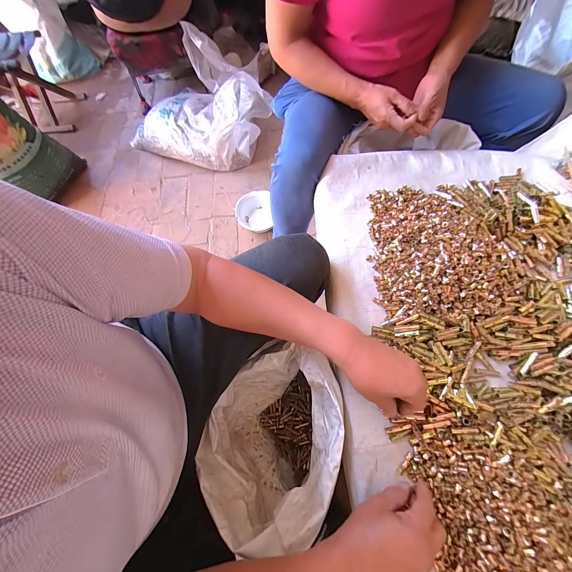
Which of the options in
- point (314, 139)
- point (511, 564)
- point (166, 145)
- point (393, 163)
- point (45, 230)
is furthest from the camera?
point (166, 145)

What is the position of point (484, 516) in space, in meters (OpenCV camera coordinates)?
(0.260, 0.302, 0.346)

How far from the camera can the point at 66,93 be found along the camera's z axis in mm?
1266

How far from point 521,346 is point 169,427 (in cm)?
55.7

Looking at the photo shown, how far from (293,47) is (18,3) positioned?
1.31 meters

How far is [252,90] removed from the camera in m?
0.98

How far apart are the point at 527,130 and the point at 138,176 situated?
1322 mm

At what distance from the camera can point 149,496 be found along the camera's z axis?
30.7cm

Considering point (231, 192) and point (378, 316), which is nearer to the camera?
point (378, 316)

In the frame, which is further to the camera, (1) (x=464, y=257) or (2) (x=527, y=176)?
(2) (x=527, y=176)

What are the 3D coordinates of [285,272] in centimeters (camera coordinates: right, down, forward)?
(-0.1, -2.0, 40.4)

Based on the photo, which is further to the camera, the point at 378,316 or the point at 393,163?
the point at 393,163

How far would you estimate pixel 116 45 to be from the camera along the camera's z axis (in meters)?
1.00

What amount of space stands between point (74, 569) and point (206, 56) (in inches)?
52.24

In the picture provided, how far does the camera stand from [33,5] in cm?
103.5

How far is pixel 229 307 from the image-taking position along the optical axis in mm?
355

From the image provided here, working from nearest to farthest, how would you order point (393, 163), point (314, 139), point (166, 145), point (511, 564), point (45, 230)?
1. point (45, 230)
2. point (511, 564)
3. point (314, 139)
4. point (393, 163)
5. point (166, 145)

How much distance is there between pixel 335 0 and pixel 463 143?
0.44 m

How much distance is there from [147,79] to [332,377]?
5.162 ft

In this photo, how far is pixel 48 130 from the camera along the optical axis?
1190 millimetres

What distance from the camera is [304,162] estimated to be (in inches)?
21.68

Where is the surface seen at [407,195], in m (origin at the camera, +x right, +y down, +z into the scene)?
(0.254, -0.189, 0.551)

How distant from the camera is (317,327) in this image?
0.34 meters
